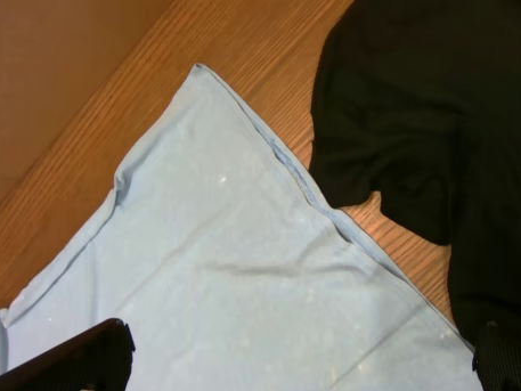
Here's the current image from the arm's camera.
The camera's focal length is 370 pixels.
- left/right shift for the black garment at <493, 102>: Right by 7 in
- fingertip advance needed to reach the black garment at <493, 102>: 11 in
